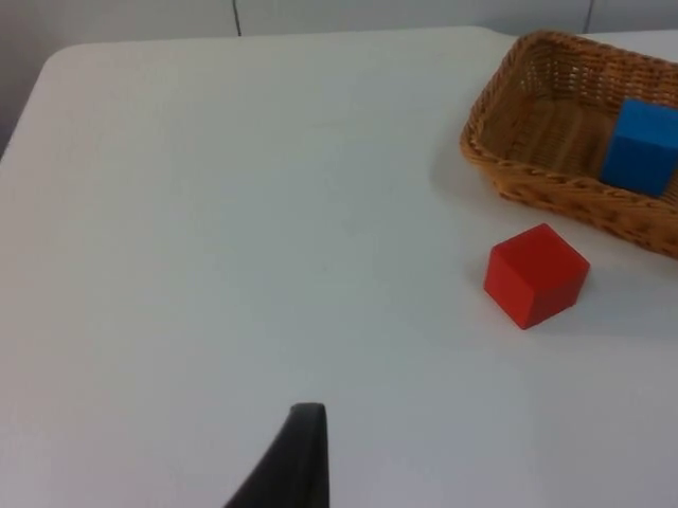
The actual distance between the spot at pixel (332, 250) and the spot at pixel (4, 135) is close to 21 in.
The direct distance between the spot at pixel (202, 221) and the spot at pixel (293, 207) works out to 3 in.
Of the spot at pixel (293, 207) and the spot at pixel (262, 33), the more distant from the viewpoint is the spot at pixel (262, 33).
